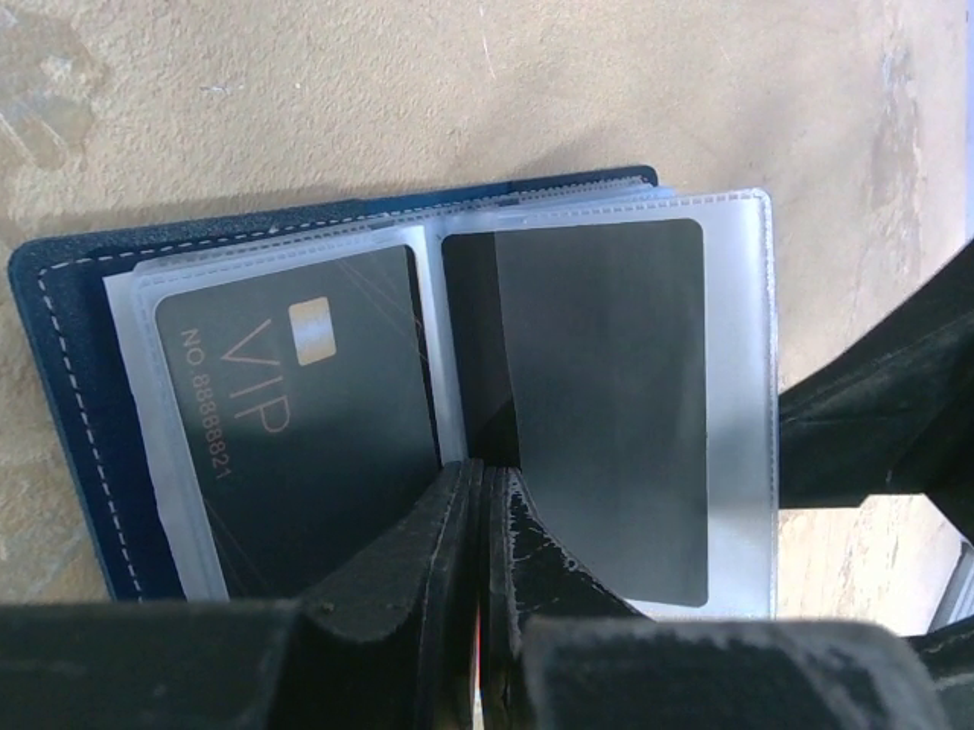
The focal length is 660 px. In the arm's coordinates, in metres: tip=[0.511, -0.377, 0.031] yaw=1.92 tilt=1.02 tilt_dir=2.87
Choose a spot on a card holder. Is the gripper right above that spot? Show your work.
Card holder: at (63, 265)
Going straight down, the gripper lands at: (449, 466)
Error right in the image ≈ -0.078 m
Error up in the image ≈ 0.042 m
Image right, in the arm's axes = (cos(yaw), sin(yaw)) = (cos(1.92), sin(1.92)) = (-0.342, 0.940)
Image up, in the arm's axes = (-sin(yaw), cos(yaw)) = (-0.940, -0.342)
Move = error right × image right + error up × image up = -0.078 × (-0.342, 0.940) + 0.042 × (-0.940, -0.342) = (-0.013, -0.088) m
Goal = tip + move = (0.511, -0.377) + (-0.013, -0.088) = (0.498, -0.465) m
Length of the move = √((-0.013)² + (-0.088)²) = 0.089 m
Lined up (within 0.02 m)? 0.089 ≥ 0.02, so no
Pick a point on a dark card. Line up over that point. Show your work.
Dark card: at (296, 350)
Going straight down, the gripper lands at: (449, 466)
Error right in the image ≈ -0.045 m
Error up in the image ≈ 0.029 m
Image right, in the arm's axes = (cos(yaw), sin(yaw)) = (cos(1.92), sin(1.92)) = (-0.342, 0.940)
Image up, in the arm's axes = (-sin(yaw), cos(yaw)) = (-0.940, -0.342)
Move = error right × image right + error up × image up = -0.045 × (-0.342, 0.940) + 0.029 × (-0.940, -0.342) = (-0.012, -0.052) m
Goal = tip + move = (0.511, -0.377) + (-0.012, -0.052) = (0.499, -0.429) m
Length of the move = √((-0.012)² + (-0.052)²) = 0.053 m
Already lined up (within 0.02 m)? 0.053 ≥ 0.02, so no
